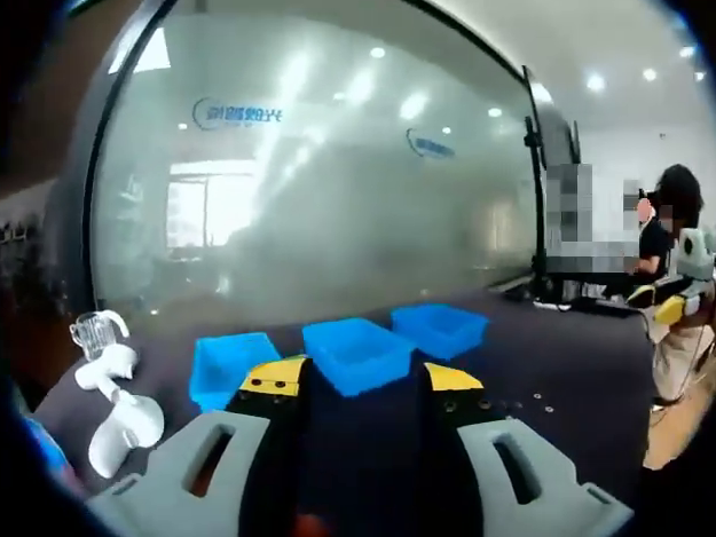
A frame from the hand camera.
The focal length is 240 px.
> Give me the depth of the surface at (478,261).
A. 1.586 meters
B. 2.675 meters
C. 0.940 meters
C
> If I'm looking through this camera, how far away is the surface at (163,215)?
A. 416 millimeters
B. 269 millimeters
A
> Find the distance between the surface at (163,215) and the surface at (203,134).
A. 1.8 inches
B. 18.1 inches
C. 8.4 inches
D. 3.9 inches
C
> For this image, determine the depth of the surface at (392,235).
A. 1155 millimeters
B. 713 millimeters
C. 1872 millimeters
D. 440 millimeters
B
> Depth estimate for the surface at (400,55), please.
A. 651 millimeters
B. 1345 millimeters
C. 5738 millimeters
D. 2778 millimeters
A
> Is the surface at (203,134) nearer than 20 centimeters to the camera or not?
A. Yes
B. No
B
